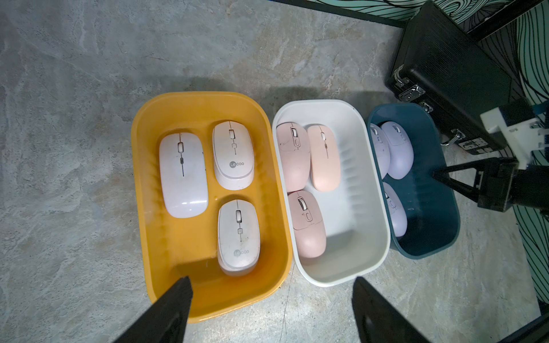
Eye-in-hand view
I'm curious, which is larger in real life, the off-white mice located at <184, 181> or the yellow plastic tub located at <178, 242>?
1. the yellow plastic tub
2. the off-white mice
1
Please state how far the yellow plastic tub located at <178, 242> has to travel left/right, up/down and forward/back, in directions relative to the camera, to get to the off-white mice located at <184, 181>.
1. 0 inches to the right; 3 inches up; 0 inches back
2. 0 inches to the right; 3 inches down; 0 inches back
1
